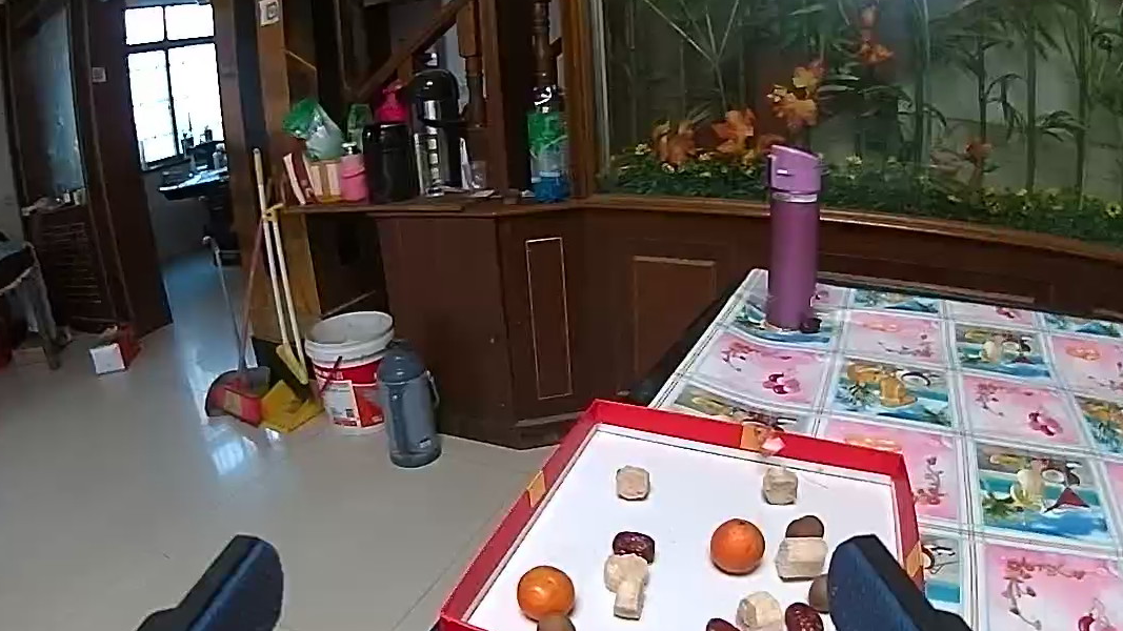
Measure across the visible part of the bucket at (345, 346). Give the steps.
Real size ~ 39.2 cm
Opposite edges: (348, 312), (348, 430)
Size in pixels = 430 - 312 = 118 px
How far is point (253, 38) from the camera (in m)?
1.879
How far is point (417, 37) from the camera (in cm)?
195.9
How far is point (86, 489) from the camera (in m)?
1.737
